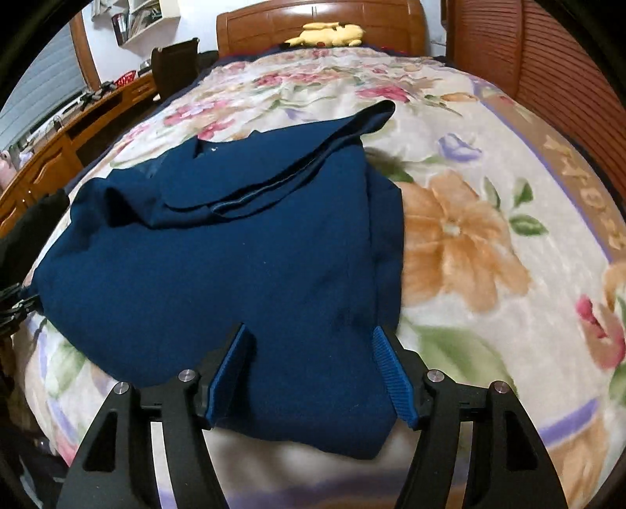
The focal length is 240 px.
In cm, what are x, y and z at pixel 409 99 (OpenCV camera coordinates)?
(18.1, -30.1, 33.4)

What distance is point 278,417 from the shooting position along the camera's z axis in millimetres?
90

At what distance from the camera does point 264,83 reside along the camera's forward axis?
0.592m

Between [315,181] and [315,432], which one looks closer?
[315,432]

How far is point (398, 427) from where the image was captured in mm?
91

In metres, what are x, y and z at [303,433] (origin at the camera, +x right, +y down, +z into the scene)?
(-0.002, 0.073, 0.087)

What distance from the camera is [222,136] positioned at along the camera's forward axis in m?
0.326

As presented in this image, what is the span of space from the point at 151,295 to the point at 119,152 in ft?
1.959

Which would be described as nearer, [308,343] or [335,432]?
[335,432]

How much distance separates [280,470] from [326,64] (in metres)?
1.115

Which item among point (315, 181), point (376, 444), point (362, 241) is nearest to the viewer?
point (376, 444)

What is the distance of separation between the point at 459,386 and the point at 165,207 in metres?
0.221

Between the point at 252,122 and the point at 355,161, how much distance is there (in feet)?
0.871

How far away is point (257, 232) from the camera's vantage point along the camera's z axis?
0.153m

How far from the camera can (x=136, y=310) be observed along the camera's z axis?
12.5cm

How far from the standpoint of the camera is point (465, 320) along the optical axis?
0.117 m

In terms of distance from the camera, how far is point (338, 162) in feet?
0.561

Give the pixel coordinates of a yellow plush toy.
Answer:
(325, 33)

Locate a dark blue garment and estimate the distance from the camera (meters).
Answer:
(235, 254), 0.145 meters
